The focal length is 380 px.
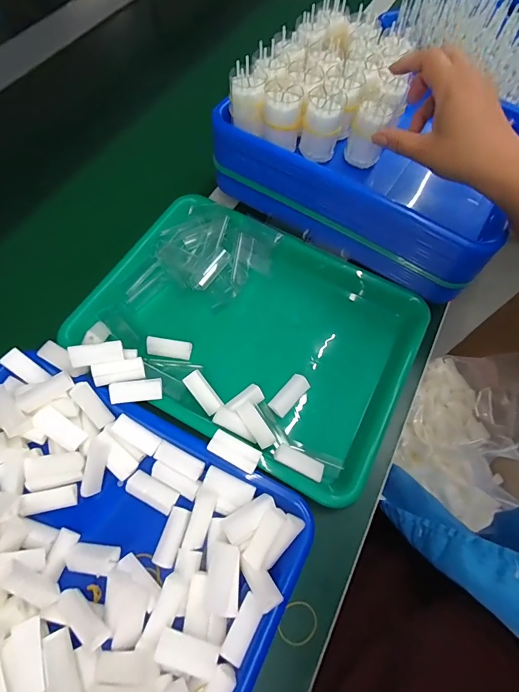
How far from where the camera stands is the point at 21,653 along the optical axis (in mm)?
274

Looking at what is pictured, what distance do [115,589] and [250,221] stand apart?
384 mm

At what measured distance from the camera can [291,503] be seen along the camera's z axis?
32.8 centimetres

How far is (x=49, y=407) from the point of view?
0.343 metres

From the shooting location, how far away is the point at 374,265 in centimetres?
43.0

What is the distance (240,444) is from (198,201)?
29.9 cm

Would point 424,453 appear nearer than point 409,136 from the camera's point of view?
No

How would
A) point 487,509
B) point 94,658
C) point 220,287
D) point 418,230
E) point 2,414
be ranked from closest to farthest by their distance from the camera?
1. point 94,658
2. point 2,414
3. point 418,230
4. point 220,287
5. point 487,509

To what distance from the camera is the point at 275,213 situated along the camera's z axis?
1.491 feet

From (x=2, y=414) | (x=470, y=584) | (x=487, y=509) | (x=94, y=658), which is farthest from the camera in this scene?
(x=487, y=509)

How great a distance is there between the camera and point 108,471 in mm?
346

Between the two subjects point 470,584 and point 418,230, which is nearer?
point 470,584

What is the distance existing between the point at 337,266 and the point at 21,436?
367 millimetres

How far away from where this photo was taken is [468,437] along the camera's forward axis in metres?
0.803

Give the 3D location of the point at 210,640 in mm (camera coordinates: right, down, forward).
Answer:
(-37, 223, 290)

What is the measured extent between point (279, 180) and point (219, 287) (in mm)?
134

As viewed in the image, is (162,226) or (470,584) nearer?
(470,584)

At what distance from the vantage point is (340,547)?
1.124 ft

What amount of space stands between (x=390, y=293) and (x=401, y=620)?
0.311 m

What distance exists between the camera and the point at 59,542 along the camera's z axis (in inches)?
12.52

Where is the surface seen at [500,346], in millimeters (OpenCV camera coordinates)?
(540, 0, 838)

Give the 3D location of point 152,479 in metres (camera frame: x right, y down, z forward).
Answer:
(-0.097, 0.121, 0.345)

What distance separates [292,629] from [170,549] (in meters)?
0.118
